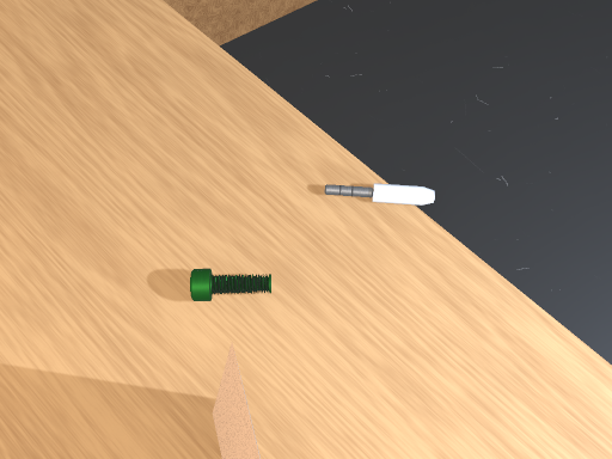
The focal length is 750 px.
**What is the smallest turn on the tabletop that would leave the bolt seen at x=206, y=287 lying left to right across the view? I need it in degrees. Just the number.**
1

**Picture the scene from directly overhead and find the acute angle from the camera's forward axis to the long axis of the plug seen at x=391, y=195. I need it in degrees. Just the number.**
85

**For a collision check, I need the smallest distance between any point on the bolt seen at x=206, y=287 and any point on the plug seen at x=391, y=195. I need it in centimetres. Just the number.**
7

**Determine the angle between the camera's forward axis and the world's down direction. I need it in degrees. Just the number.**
29

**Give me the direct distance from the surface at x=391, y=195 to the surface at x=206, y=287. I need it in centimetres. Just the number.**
13

